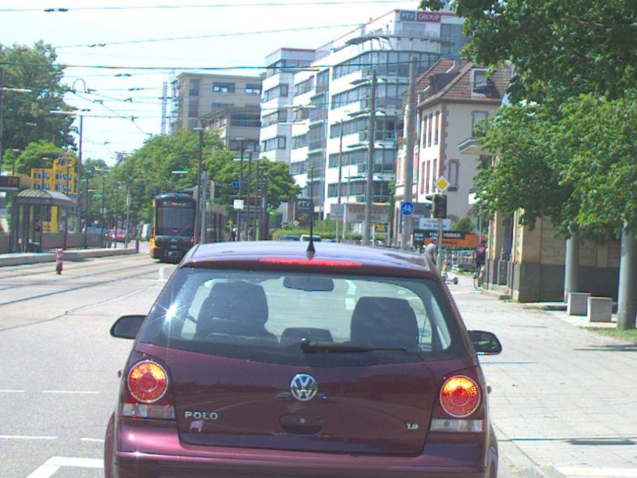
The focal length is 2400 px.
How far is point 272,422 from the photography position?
948 centimetres

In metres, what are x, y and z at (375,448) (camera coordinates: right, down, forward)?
(0.22, 0.82, 9.45)

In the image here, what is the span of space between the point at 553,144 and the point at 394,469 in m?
46.9

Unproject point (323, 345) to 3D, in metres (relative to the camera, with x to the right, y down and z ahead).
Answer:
(0.02, 0.44, 9.91)

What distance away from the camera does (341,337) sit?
9.85m

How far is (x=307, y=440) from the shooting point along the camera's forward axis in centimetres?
952

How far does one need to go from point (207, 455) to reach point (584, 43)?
79.4 feet

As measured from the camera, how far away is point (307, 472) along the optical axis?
940 centimetres

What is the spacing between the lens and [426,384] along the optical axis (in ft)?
31.3

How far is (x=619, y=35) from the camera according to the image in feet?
111

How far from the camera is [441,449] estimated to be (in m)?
9.45

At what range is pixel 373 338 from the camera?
32.7ft

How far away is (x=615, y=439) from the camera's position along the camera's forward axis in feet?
61.2

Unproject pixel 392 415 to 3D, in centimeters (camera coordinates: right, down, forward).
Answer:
(29, 69, 945)
